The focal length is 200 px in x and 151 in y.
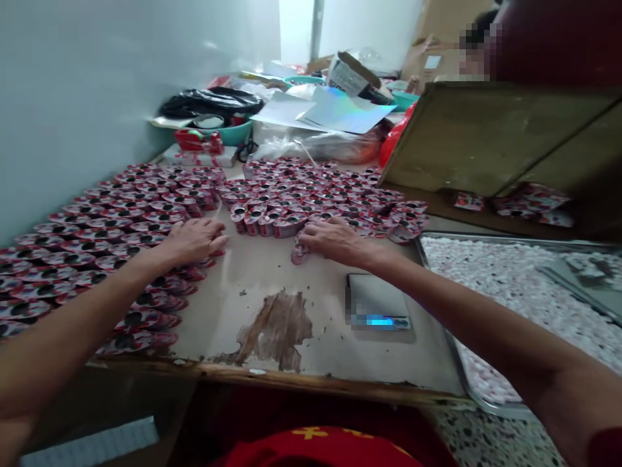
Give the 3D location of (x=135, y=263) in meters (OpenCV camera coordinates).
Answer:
(-0.254, 0.058, 0.279)

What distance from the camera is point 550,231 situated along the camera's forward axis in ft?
1.974

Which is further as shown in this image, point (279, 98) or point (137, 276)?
point (279, 98)

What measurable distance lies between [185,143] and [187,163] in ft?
0.292

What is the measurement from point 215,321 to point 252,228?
0.831 ft

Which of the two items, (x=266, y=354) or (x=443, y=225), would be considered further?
(x=443, y=225)

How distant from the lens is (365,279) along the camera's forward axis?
1.406 ft

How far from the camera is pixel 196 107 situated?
700mm

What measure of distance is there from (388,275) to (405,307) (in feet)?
0.520

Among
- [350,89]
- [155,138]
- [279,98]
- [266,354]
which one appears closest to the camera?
[266,354]

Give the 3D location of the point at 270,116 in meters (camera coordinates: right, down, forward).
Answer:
(-0.151, -0.574, 0.742)

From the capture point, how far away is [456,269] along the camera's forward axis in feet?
1.545

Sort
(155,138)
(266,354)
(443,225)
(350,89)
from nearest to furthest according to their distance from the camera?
(266,354), (443,225), (155,138), (350,89)

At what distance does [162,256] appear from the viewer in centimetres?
29.7

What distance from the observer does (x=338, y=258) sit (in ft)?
1.122

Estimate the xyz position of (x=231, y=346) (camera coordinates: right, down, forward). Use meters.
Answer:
(-0.135, 0.254, 0.334)

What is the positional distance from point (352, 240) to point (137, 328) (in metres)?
0.375

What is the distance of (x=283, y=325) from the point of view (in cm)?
36.3

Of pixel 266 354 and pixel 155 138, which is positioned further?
pixel 155 138

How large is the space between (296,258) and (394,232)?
0.259 m

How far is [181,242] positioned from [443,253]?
1.854 feet

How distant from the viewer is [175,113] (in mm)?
673

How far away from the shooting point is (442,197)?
672mm
